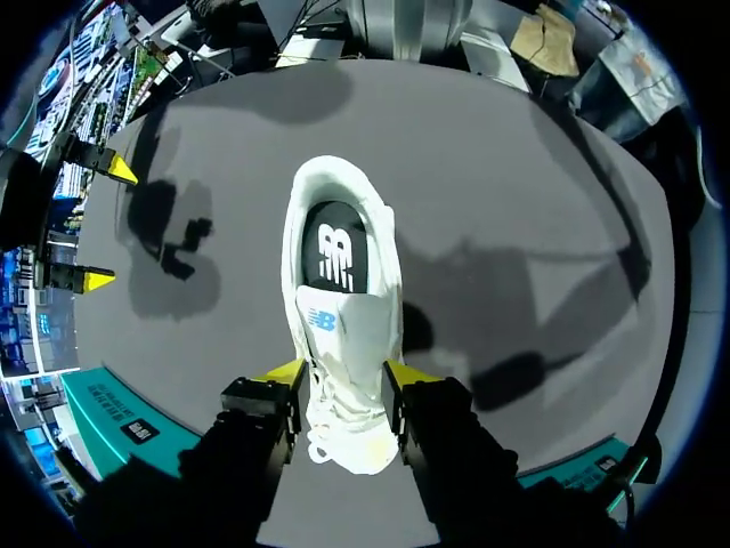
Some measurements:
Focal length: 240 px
From the camera, how far is pixel <317, 274> in millimeters? Roughly is fine.
Answer: 209
whether pixel <280, 283> is farther from the viewer than pixel <309, 248>
True or false?
Answer: True
Taking depth into account, what's the distance between pixel <280, 283> and pixel <477, 227> in millimeters? Roughly is fine.
Answer: 225
Looking at this photo, what's the depth of pixel <455, 91> in millimeters? Roughly is fine.
Answer: 252
depth from camera for pixel <477, 227>
(Unit: millimeters) Roughly is fine.
Answer: 239
How far away does pixel <384, 120> sit from the point where this was shot in millimeters? Roughly is fine.
Answer: 258
